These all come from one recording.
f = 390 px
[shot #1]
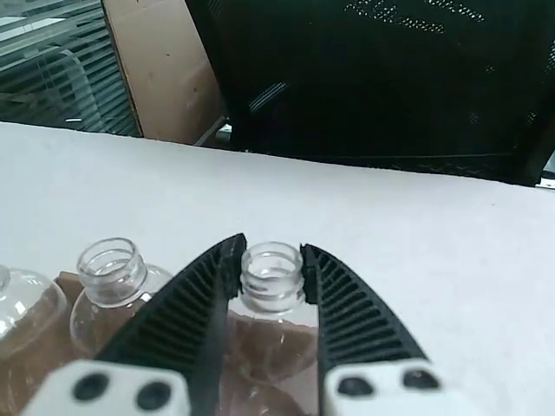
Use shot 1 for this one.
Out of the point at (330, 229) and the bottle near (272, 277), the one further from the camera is the point at (330, 229).
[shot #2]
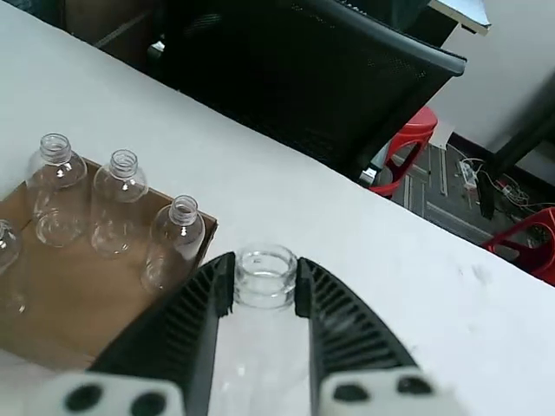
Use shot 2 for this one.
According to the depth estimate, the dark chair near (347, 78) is 67 centimeters from the camera.
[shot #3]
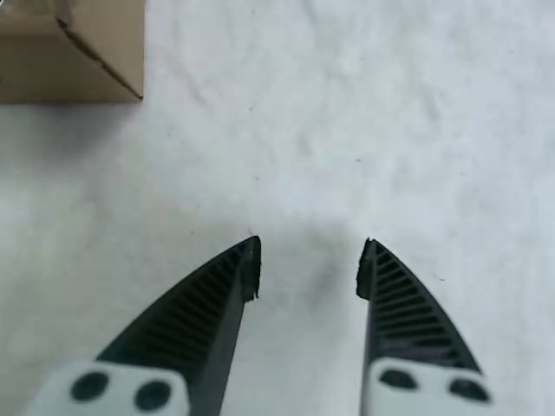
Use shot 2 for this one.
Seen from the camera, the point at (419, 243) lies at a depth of 55 centimeters.
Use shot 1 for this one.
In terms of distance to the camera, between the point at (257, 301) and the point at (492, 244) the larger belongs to the point at (492, 244).
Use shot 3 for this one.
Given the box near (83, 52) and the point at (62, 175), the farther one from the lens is the point at (62, 175).
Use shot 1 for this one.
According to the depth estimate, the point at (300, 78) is 56 centimeters from the camera.
